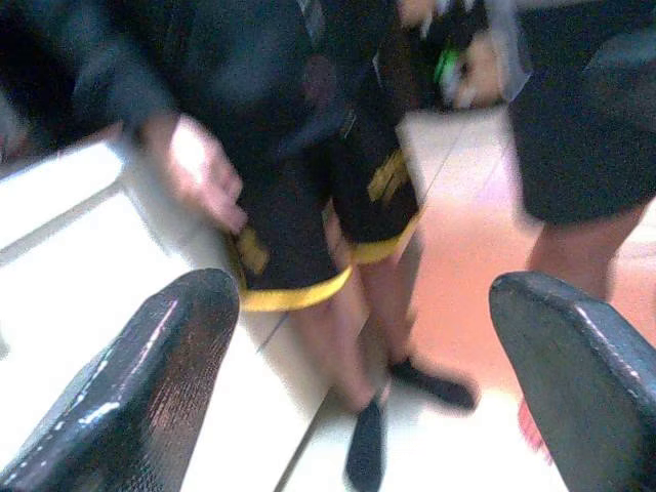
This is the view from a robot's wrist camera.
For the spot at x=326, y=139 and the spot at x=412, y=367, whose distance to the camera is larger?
The spot at x=412, y=367.
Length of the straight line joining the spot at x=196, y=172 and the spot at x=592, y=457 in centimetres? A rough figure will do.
About 46 cm.
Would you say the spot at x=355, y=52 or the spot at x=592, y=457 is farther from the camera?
The spot at x=355, y=52.
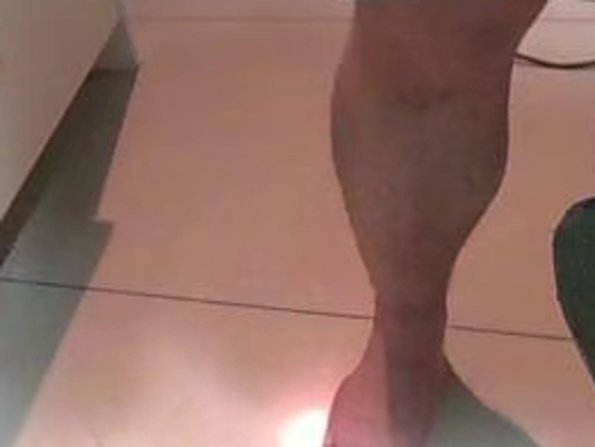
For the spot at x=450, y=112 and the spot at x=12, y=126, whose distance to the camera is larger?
The spot at x=12, y=126.
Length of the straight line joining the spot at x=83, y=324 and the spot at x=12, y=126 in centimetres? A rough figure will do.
About 22 cm.
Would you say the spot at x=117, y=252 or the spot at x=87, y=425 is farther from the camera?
The spot at x=117, y=252.
